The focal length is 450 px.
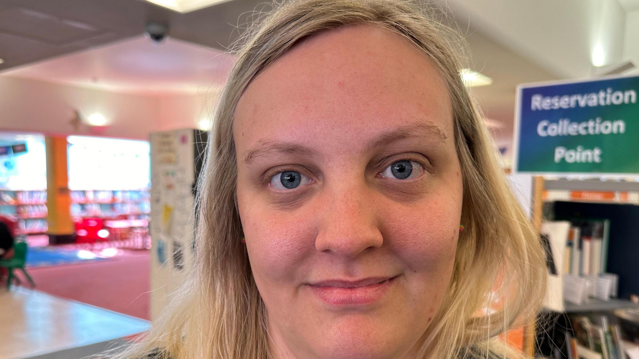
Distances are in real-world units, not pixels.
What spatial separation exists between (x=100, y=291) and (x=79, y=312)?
133 centimetres

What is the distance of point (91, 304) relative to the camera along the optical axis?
6304 mm

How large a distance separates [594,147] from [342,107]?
1805 millimetres

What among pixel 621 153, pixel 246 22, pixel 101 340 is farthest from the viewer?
pixel 101 340

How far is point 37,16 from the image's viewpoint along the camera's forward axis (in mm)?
3461

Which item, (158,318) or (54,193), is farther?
(54,193)

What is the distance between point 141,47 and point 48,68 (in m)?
2.77

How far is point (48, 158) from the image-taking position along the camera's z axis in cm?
1198

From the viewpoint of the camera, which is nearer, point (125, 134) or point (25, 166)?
point (125, 134)

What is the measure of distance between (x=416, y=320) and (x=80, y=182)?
1477 centimetres

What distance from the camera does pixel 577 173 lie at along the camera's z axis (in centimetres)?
213

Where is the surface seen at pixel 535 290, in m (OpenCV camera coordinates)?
(0.53, 0.27, 1.09)

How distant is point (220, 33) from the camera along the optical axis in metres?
3.75

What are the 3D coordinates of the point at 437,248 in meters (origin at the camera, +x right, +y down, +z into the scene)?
(0.20, 0.12, 0.76)

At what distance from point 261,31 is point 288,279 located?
488mm

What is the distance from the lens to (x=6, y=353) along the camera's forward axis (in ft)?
14.4

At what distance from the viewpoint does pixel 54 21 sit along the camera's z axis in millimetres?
3556

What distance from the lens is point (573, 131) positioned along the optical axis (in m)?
2.15

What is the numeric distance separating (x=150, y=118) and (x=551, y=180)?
433 inches

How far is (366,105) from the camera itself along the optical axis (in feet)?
2.53

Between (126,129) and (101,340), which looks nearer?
(101,340)

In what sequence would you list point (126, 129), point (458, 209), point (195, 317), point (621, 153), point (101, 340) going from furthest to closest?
1. point (126, 129)
2. point (101, 340)
3. point (621, 153)
4. point (195, 317)
5. point (458, 209)

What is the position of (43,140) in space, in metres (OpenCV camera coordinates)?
(-8.13, -1.16, 13.39)
